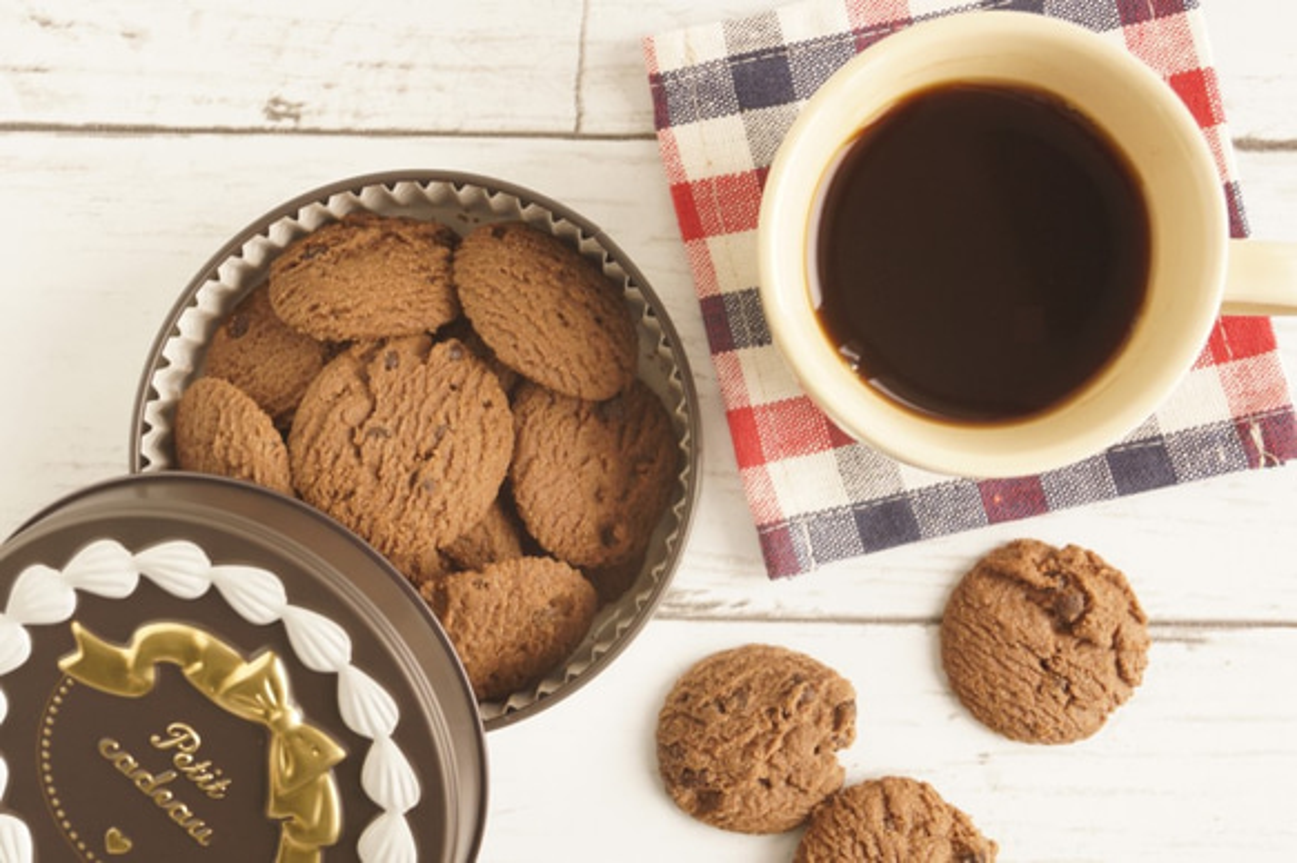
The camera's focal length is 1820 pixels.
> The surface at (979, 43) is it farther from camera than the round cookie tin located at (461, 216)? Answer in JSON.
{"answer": false}
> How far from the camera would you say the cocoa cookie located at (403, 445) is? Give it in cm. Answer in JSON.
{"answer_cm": 41.9}
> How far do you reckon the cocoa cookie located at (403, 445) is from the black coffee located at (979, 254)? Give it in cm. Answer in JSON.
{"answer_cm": 13.7}
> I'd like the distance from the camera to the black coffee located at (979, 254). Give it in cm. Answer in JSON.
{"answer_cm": 39.7}
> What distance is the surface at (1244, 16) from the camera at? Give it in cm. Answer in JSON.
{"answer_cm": 45.3}
